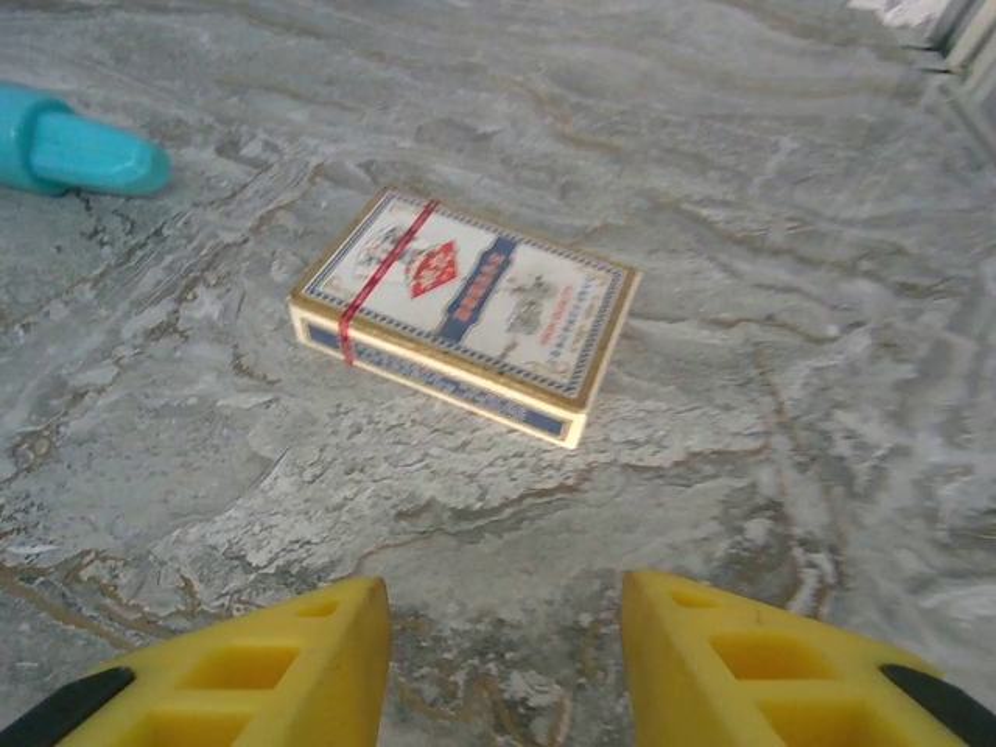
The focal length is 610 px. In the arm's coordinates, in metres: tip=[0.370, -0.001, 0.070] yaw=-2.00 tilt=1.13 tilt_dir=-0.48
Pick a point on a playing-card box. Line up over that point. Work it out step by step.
Playing-card box: pixel (469, 312)
Going straight down, the gripper lands at: (485, 681)
Gap right in the image ≈ -0.006 m
Gap up in the image ≈ 0.090 m
Image right, in the arm's axes = (cos(yaw), sin(yaw)) = (cos(-2.00), sin(-2.00)) = (-0.416, -0.909)
Image up, in the arm's axes = (-sin(yaw), cos(yaw)) = (0.909, -0.416)
Move = gap right × image right + gap up × image up = -0.006 × (-0.416, -0.909) + 0.090 × (0.909, -0.416) = (0.084, -0.032) m
New position = tip + move = (0.370, -0.001) + (0.084, -0.032) = (0.454, -0.033) m
Length of the move = √(0.084² + (-0.032)²) = 0.090 m
Lined up before moving (within 0.02 m)? 0.090 ≥ 0.02, so no
